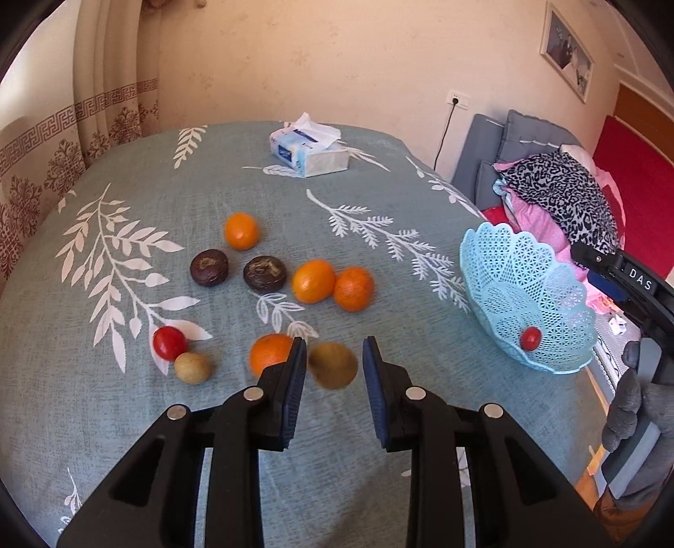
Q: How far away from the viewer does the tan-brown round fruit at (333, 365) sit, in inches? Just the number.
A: 4.8
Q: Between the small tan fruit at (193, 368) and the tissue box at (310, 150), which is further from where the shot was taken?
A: tissue box
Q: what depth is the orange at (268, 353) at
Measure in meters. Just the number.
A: 0.168
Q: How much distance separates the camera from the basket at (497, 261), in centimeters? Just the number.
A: 30.6
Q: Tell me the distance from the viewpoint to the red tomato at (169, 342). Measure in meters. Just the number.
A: 0.164
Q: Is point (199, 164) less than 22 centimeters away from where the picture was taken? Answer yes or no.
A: No.
